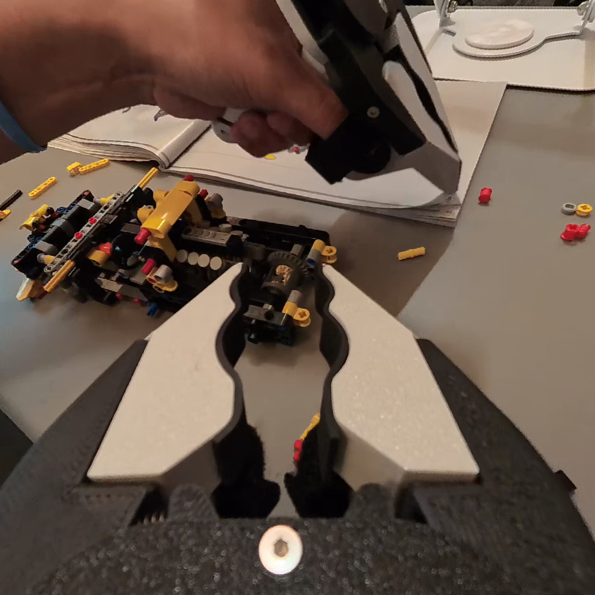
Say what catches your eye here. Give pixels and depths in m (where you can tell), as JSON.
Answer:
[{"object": "yellow pin", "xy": [411, 253], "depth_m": 0.232}, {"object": "half-built black-and-yellow lego model", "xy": [157, 248], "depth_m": 0.205}, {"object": "open instruction booklet", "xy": [345, 184]}, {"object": "black axle", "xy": [9, 200], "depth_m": 0.351}, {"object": "grey table", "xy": [551, 339], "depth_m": 0.188}]

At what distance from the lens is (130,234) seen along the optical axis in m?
0.233

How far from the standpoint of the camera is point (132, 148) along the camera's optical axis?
343 mm

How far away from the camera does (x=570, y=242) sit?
0.730 ft

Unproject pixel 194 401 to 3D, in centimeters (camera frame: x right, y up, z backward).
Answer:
(-2.2, -2.3, -7.5)

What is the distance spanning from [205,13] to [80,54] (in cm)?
6.6

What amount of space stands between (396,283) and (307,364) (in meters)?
0.077

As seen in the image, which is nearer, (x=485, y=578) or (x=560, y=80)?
(x=485, y=578)

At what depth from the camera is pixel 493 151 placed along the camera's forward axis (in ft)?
0.935

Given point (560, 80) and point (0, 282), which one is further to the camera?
point (560, 80)

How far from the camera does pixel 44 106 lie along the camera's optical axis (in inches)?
7.26

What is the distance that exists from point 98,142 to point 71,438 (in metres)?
0.404

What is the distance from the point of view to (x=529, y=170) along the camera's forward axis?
0.265 meters

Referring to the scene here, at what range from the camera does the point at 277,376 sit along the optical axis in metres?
0.198

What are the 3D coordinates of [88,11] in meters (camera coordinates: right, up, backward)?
(-0.099, 0.134, -0.168)

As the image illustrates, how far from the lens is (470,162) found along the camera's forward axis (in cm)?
27.7

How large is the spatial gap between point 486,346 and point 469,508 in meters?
0.151
